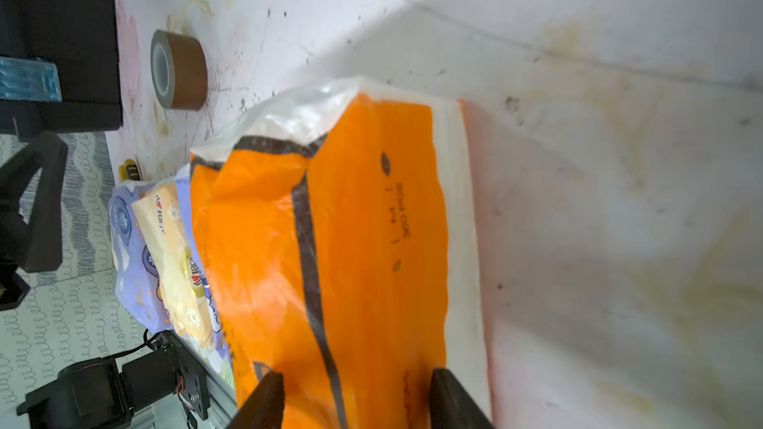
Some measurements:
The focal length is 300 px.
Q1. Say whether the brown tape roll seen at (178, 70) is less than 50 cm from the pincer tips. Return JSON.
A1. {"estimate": true}

